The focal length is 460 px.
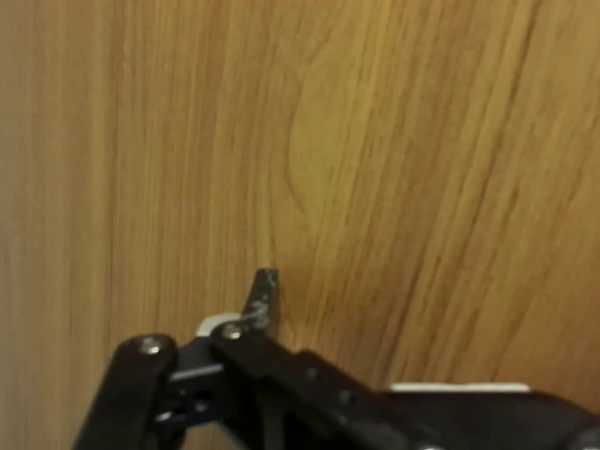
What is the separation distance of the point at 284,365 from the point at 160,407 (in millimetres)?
26

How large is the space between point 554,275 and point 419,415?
49mm

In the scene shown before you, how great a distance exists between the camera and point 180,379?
108 mm

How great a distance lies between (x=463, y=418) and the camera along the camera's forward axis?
8.6 centimetres

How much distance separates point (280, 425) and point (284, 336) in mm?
66

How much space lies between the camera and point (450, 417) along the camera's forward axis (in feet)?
0.283

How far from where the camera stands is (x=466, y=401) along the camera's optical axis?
9.1 centimetres

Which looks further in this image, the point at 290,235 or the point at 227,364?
the point at 290,235

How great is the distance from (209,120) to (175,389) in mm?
96

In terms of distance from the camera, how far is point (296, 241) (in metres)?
0.150

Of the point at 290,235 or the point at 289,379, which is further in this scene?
the point at 290,235

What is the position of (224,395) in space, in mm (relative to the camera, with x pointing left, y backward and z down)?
(19, -115, 43)

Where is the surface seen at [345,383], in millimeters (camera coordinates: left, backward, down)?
(-9, -88, 31)

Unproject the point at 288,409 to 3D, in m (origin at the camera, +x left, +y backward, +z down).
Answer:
(0.002, -0.090, 0.036)

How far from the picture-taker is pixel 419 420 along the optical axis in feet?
0.247

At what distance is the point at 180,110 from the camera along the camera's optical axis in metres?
0.174

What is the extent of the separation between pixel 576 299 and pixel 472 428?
0.041 meters

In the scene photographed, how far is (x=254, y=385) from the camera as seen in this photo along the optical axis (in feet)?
0.319

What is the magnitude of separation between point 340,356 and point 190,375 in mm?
55

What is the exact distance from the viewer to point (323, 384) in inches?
3.46
